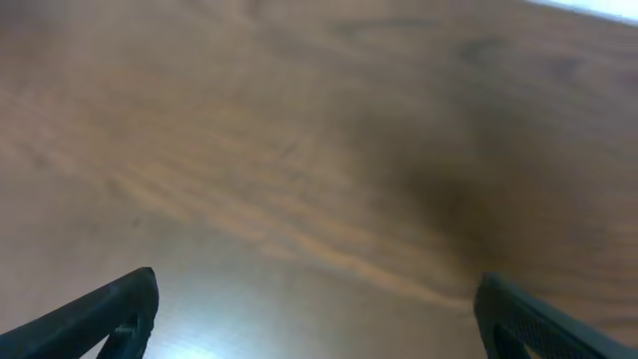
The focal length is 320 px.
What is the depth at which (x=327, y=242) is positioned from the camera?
0.287m

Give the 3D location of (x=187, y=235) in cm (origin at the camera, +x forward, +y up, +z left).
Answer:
(29.2, -5.2, 11.6)

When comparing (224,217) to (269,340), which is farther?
(224,217)

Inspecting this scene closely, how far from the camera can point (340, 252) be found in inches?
11.18

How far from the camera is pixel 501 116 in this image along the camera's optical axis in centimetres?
31.4

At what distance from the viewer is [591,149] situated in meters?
0.302

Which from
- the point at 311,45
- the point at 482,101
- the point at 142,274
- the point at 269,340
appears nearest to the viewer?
the point at 142,274

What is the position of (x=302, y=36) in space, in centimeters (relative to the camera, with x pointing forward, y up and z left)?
(34.8, 15.3, 1.5)

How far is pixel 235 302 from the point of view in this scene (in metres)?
0.274

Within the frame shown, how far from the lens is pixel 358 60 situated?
338 millimetres

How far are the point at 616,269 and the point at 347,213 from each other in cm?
23.2

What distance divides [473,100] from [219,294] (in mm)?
301

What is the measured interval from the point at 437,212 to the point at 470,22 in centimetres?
21.4

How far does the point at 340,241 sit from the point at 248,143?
0.129 metres

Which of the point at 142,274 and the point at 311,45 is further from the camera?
the point at 311,45

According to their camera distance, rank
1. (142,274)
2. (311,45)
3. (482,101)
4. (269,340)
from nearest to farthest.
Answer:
(142,274) → (269,340) → (482,101) → (311,45)

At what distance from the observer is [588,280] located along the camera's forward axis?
0.886ft

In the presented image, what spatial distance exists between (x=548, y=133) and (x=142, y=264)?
0.398 m

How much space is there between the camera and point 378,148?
1.017 feet

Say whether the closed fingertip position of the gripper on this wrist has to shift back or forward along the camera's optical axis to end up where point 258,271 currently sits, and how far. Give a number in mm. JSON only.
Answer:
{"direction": "forward", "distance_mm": 186}

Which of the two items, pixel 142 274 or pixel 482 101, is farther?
pixel 482 101

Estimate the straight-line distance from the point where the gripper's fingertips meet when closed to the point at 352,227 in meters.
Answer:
0.198

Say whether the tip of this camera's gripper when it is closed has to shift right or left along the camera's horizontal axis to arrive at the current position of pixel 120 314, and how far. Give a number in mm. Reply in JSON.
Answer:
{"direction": "left", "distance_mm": 48}

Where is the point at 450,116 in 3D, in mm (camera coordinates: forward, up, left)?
(316, 61, -131)

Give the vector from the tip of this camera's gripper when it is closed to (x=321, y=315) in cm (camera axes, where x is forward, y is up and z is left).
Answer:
(17.5, -8.0, -0.5)

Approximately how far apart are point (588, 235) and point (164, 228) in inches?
14.83

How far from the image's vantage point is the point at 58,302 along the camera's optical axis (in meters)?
0.279
